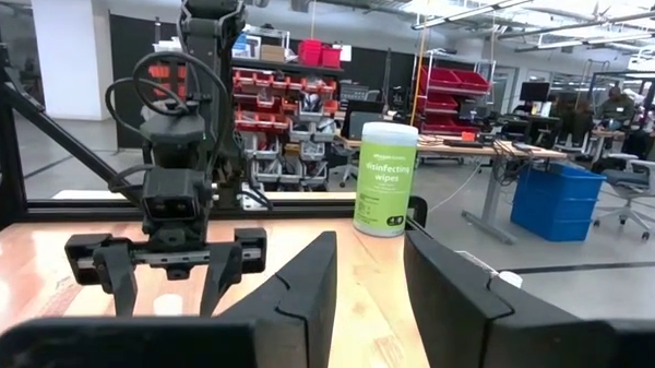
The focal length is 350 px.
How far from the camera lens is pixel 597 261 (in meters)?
2.636

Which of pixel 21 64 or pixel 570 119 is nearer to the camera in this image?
pixel 570 119

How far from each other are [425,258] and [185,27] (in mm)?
494

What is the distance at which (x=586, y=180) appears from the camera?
2.833 meters

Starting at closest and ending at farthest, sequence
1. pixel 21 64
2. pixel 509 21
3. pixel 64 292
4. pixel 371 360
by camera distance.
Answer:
pixel 371 360 → pixel 64 292 → pixel 21 64 → pixel 509 21

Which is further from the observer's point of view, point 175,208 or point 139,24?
point 139,24

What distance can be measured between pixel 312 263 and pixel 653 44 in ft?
23.271

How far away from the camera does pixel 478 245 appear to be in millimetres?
2773

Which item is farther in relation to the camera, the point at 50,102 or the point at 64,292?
the point at 50,102

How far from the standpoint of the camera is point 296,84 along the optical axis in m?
2.263

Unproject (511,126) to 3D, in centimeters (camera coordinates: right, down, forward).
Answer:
(186.1, -58.5, 352.0)

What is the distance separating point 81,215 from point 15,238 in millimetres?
96

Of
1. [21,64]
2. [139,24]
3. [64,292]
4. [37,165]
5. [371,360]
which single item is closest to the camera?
[371,360]

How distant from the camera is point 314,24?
504.5cm

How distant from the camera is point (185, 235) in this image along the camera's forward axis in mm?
363

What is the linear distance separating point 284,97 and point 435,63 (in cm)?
379.1

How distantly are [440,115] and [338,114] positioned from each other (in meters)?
2.857

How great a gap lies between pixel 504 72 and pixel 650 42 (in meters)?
2.013

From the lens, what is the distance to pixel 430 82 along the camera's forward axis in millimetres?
4996

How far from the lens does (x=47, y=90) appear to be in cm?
458.8

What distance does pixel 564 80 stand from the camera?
5187 millimetres

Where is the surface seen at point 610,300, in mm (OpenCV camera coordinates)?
(1746, 720, 2120)

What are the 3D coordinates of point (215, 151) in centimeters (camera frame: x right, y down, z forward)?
(-13.5, -4.0, 43.0)
